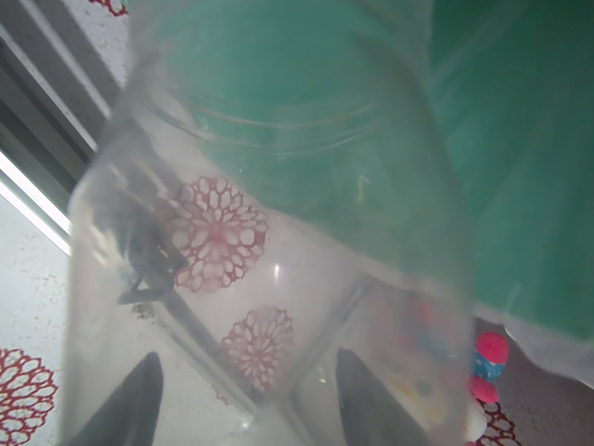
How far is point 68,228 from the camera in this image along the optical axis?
0.237 meters

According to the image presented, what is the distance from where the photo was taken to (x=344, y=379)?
79 mm

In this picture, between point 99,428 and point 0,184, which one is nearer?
point 99,428

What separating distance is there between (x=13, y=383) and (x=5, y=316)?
0.360 ft

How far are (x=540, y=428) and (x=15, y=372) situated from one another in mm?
913

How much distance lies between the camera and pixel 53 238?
0.241m

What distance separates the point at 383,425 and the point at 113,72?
1.223 feet

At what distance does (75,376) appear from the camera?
0.273 metres

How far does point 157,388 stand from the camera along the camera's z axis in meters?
0.071

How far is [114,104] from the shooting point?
0.854ft

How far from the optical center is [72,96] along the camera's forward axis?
0.241 meters

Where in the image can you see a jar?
(264, 231)

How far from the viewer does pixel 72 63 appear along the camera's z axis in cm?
23.4

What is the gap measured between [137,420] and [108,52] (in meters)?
0.348

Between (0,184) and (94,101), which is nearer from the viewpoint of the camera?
(0,184)

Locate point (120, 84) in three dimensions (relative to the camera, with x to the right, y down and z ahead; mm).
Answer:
(-213, -156, 267)

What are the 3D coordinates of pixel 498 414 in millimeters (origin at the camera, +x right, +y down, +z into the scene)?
(397, 361, 583)

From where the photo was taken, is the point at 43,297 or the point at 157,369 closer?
the point at 157,369
